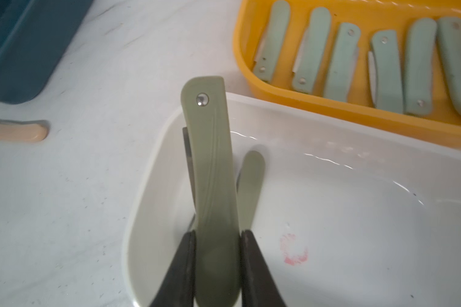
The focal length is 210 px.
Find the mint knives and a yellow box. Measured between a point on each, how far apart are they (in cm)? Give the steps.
Mint knives: at (342, 60), depth ~ 20.9 cm
Yellow box: at (249, 23), depth ~ 19.8 cm
Gap across the image ~ 10.1 cm
Depth gap = 20.9 - 19.8 = 1.1 cm
Straight-line distance = sqrt(gap across the image**2 + depth gap**2) = sqrt(10.1**2 + 1.1**2) = 10.2 cm
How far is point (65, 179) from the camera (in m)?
0.243
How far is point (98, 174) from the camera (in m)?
0.238
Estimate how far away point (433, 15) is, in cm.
20.7
